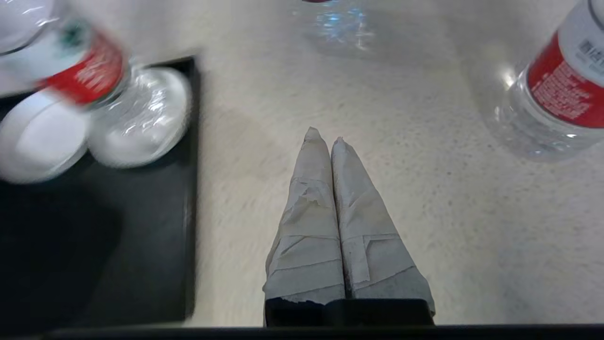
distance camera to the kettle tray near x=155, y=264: 24.9 cm.
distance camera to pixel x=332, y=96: 28.5 cm.
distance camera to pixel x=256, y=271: 23.5 cm.
